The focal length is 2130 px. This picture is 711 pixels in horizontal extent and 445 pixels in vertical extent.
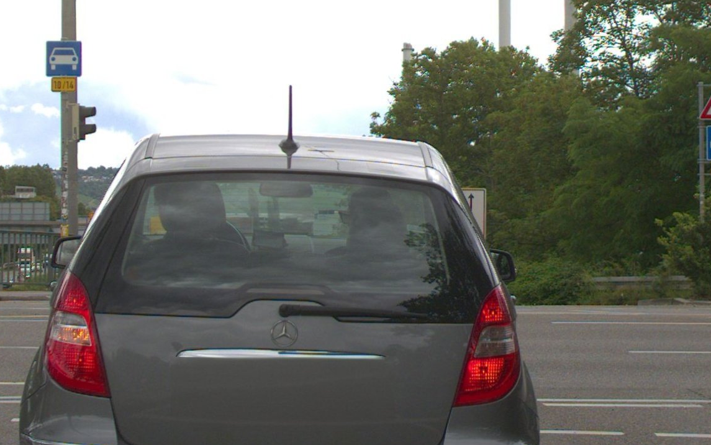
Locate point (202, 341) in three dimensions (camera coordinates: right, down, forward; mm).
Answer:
(-468, 362, 6541)

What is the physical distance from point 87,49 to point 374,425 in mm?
29395

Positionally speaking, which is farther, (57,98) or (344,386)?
(57,98)

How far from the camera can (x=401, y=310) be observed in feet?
23.1

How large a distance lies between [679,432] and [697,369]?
3739 millimetres

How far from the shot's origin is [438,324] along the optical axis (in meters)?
6.57

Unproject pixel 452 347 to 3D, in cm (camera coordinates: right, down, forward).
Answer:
(30, 39, 661)

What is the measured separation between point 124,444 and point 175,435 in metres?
0.17

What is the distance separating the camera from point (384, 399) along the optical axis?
659cm

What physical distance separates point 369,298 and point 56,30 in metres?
29.5

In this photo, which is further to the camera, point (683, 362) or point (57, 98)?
point (57, 98)

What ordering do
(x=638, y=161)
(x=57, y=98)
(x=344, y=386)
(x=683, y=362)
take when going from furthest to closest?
(x=638, y=161) > (x=57, y=98) > (x=683, y=362) > (x=344, y=386)

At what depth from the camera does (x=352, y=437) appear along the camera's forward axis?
6.73m

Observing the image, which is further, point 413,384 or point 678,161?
point 678,161

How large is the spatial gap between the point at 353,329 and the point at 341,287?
0.36 metres

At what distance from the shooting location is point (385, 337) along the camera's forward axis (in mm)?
6621

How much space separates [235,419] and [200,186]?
0.74 metres

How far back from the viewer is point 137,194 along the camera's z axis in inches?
264

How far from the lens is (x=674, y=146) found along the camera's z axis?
53076mm

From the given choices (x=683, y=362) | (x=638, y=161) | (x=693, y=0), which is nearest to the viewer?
(x=683, y=362)

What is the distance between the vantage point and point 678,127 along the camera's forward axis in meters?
51.5

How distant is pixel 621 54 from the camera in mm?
66783

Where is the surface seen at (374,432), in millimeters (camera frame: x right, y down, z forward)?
(61, 647, 6617)
